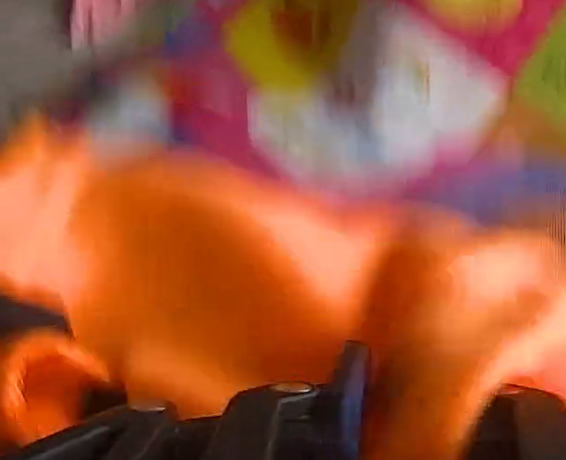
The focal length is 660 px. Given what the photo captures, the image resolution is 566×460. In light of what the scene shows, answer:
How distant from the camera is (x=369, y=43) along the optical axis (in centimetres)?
66.7

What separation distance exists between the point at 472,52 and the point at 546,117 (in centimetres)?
9.5

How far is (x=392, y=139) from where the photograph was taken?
43.5 centimetres

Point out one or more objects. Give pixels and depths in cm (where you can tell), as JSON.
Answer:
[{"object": "mat", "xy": [478, 30], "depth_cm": 58.8}, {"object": "garment", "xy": [230, 260]}]

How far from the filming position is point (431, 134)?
0.652 m

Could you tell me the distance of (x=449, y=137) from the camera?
2.117ft

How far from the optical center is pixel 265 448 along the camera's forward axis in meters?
0.078

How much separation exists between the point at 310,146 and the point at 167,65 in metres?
0.487

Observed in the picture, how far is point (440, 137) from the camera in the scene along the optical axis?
65.0 cm

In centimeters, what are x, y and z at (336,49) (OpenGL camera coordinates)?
(5.7, 20.2, -72.4)

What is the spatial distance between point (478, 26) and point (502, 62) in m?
0.041

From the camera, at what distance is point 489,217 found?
0.353 metres

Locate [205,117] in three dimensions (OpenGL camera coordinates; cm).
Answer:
(-6.0, 8.5, -49.9)

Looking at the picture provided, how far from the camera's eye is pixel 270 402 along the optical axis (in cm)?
9.1
